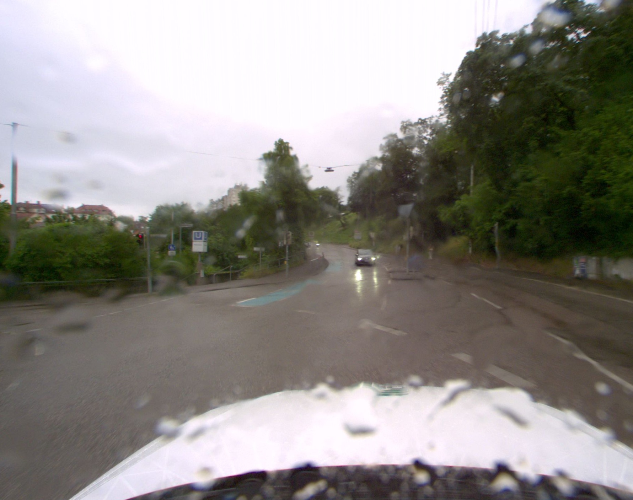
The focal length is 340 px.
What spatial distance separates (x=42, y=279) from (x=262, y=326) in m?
19.2

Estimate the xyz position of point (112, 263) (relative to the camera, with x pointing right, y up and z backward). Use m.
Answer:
(-11.46, -0.80, -22.37)

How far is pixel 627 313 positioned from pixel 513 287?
5894 mm

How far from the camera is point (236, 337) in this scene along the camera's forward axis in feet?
23.5

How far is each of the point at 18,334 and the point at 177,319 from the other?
3039 millimetres

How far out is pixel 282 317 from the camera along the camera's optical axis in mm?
8917

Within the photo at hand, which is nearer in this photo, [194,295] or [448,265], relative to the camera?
[194,295]

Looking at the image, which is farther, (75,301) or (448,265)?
(448,265)

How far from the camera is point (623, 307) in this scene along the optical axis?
306 inches

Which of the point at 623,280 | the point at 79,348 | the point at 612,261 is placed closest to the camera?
the point at 79,348

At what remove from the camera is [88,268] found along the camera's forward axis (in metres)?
21.5

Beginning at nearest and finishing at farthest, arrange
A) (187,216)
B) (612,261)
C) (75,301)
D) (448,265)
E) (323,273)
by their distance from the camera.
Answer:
(612,261), (75,301), (323,273), (448,265), (187,216)

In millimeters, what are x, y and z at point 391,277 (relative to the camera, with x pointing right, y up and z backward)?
(4452, -1541, -19447)

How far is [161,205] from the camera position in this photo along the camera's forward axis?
76337 mm

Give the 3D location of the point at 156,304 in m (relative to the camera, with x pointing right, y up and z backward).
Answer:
(-5.87, -2.04, -14.30)

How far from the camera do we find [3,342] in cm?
802

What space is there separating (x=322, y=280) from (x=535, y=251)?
13951 mm

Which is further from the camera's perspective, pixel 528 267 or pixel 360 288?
pixel 528 267

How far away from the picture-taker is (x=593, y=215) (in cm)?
1323

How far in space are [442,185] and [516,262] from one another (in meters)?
22.1

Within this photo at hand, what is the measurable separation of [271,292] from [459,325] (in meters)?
9.80

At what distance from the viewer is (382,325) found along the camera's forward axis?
23.9 feet

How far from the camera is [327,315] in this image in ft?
29.4
